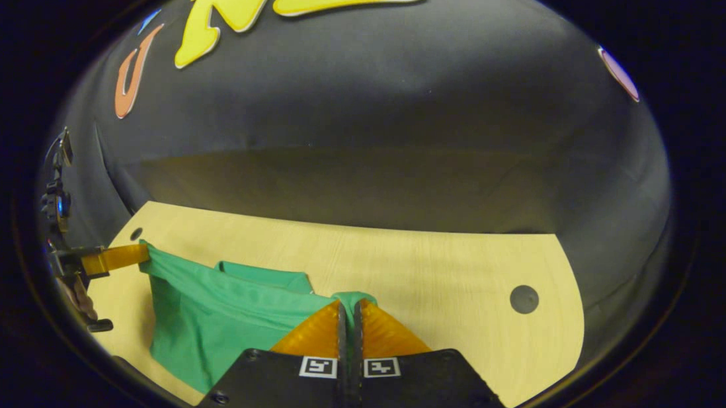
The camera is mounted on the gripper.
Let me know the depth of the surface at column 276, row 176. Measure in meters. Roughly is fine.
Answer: ~0.27 m.
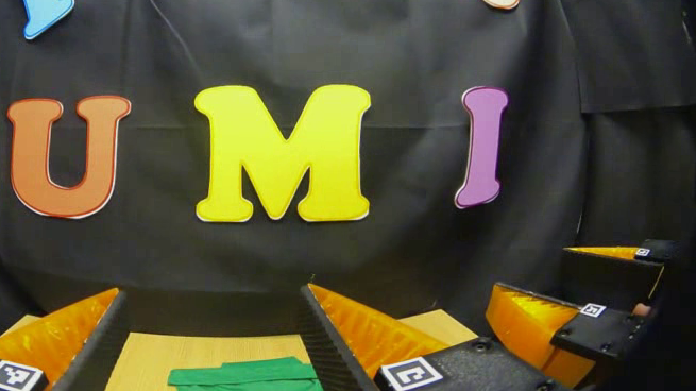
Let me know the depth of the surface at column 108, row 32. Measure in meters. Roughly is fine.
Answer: ~0.48 m.
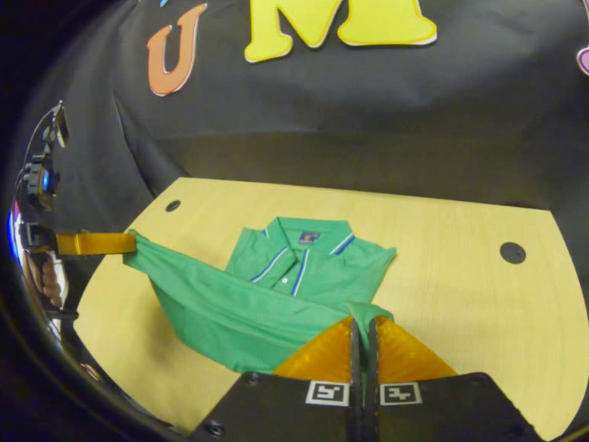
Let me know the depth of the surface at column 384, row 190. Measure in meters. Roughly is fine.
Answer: ~0.49 m.
